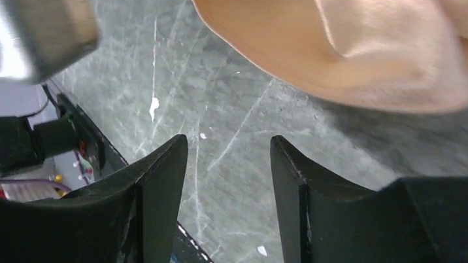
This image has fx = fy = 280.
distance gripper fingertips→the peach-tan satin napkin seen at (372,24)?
87mm

